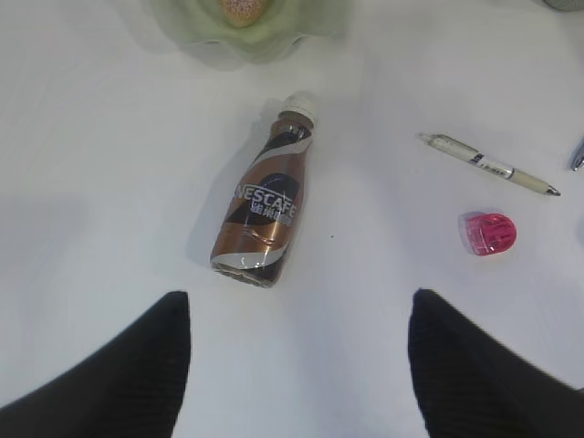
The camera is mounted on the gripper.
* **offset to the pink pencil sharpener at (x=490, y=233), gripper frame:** Right: 17.9 cm, down: 10.3 cm, forward: 28.1 cm.
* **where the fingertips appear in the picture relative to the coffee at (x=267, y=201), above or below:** Below.
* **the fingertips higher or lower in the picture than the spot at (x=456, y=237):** Lower.
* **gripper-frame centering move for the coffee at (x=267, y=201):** Left: 2.3 cm, down: 5.1 cm.
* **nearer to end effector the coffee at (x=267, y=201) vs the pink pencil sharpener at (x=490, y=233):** The coffee.
